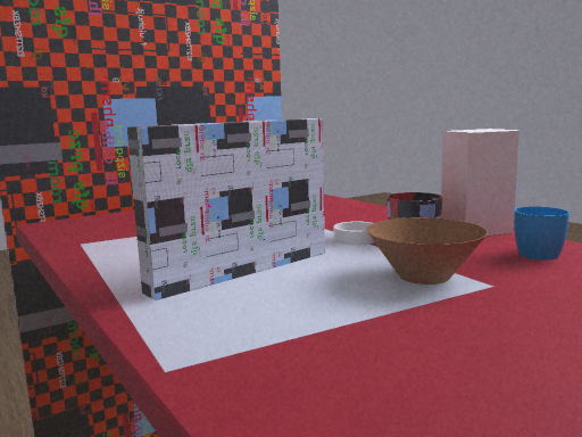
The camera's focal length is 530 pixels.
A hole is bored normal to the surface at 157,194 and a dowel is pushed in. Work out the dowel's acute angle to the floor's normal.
90°.
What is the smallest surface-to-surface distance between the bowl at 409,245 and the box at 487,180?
12 cm.
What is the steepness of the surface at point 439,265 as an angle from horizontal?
55°.
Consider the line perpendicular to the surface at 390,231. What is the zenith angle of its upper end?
55°.
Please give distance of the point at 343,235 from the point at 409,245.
21 cm.
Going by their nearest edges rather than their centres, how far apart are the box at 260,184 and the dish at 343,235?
5 cm.
